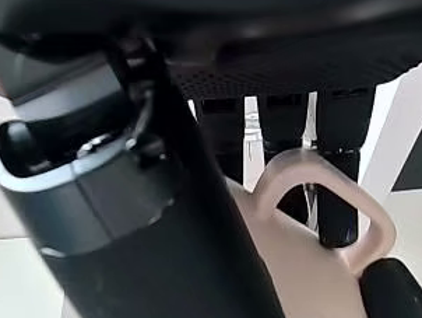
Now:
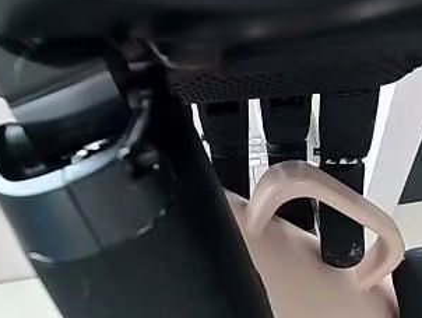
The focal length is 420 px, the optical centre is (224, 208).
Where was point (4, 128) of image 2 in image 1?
on the gripper
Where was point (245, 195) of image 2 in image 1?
moved
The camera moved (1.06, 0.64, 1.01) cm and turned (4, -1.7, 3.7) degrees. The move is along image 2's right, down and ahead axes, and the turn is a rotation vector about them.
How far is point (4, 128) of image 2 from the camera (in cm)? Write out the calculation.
In image 1: it moves with the camera, so can't triangulate
Estimated depth ≈ 6.5 cm
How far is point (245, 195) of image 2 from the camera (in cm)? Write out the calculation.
In image 1: it moved, so can't triangulate
Estimated depth ≈ 16.0 cm
